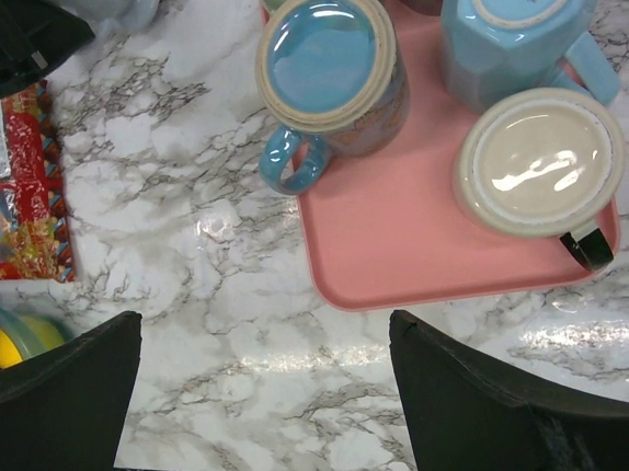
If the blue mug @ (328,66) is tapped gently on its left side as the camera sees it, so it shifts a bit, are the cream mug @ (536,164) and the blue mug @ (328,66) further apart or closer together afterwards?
closer together
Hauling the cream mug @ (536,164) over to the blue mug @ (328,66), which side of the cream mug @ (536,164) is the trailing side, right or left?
right
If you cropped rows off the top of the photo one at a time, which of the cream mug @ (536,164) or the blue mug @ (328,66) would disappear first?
the blue mug
